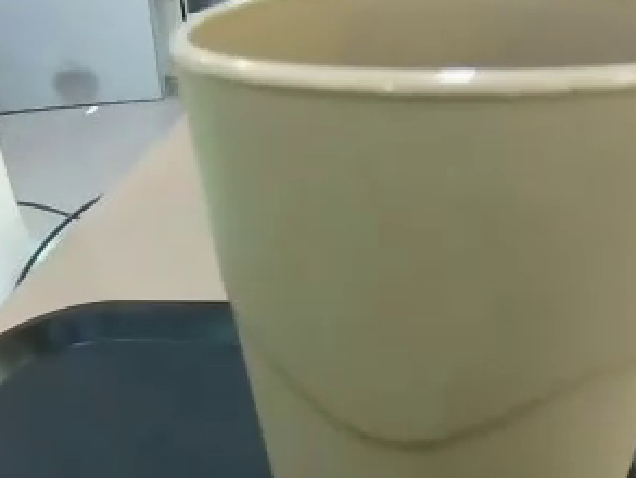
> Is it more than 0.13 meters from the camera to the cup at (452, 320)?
no
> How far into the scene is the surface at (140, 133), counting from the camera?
From the viewpoint of this photo, the surface at (140, 133) is 3.496 meters away.
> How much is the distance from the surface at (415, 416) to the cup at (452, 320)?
Going straight from the surface at (415, 416) to the cup at (452, 320) covers 0.017 meters.
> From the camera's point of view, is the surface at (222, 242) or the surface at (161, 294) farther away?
Between the surface at (161, 294) and the surface at (222, 242), the one lying at greater depth is the surface at (161, 294).
